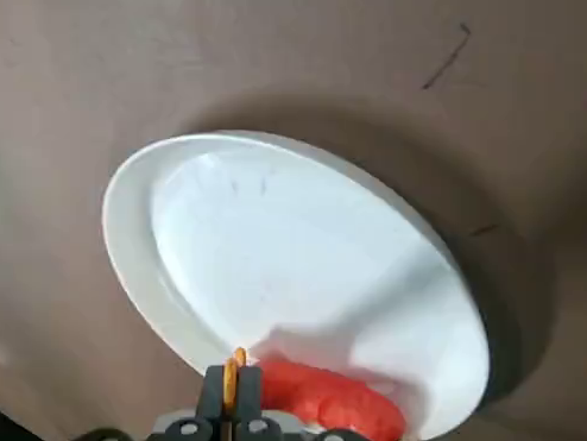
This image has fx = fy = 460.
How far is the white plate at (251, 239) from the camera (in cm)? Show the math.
Real span ≈ 17.1 cm
Opposite edges: (103, 213), (482, 327)
Apparent span = √((482 - 103)² + (327 - 213)²) = 396 px
Depth = focal length · real span / apparent span = 460 · 17.1 / 396 = 19.9 cm
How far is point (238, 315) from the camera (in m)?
0.251
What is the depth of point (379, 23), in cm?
13.0
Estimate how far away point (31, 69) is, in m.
0.215
